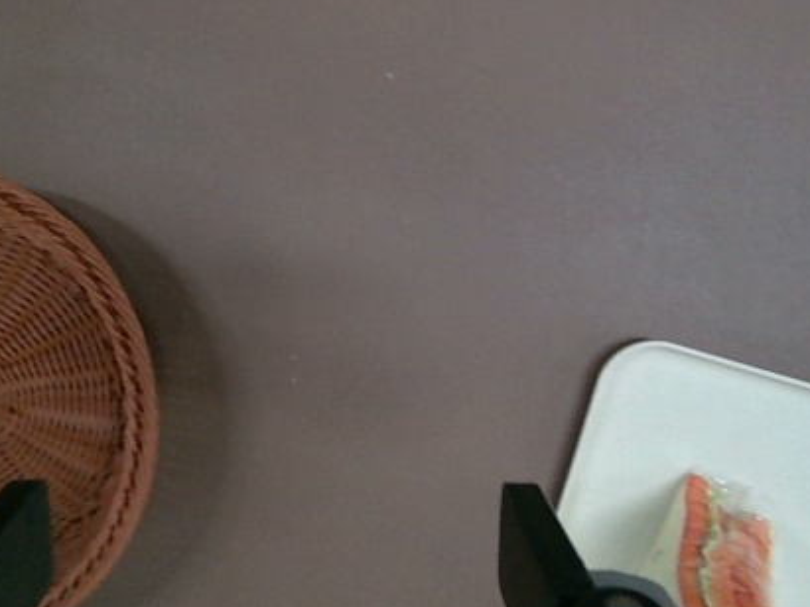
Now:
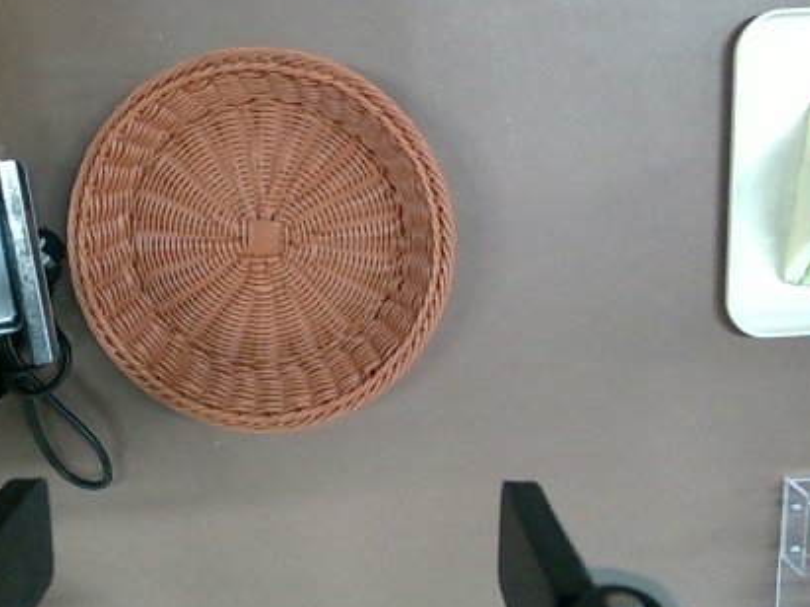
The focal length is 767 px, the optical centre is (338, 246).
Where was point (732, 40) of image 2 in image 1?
[602, 357]
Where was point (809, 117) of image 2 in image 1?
[675, 491]
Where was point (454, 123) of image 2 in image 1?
[228, 337]
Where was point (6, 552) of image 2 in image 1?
on the gripper
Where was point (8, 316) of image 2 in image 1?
out of view
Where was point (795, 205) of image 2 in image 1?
hidden
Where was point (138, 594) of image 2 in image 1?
out of view
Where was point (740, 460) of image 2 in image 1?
out of view
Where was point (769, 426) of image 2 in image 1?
out of view
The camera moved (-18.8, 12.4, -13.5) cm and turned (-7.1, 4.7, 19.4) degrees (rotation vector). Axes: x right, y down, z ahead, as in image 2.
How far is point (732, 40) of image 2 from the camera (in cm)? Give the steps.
In image 1: (602, 357)
Lens distortion: small
With the camera's turn undone = (602, 357) rotated by (7.1, -4.7, -19.4) degrees = (539, 181)
Shift in x = 539 - 732 = -193 px
Pixels from centre = 539 - 338 = 201 px
Depth = (focal length * move right - pixels from centre * move ahead) / shift = (767 * (-18.8) - 201 * (-13.5)) / (-193) = (-14419.6 - (-2713.5)) / (-193) = -11706.1 / (-193) = 60.7 cm
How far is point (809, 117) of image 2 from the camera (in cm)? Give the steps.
In image 1: (675, 491)
Lens distortion: small
With the camera's turn undone = (675, 491) rotated by (7.1, -4.7, -19.4) degrees = (640, 278)
Shift in x = 640 - 809 = -169 px
Pixels from centre = 640 - 338 = 302 px
Depth = (focal length * move right - pixels from centre * move ahead) / shift = (767 * (-18.8) - 302 * (-13.5)) / (-169) = (-14419.6 - (-4077)) / (-169) = -10342.6 / (-169) = 61.2 cm
